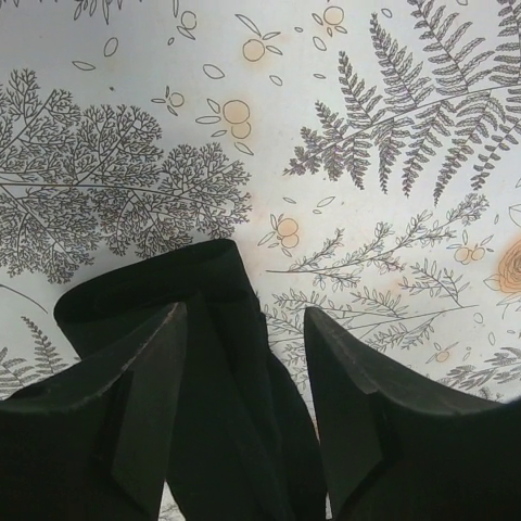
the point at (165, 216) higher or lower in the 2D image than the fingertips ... higher
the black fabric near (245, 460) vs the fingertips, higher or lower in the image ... lower
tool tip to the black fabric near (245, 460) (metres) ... 0.125
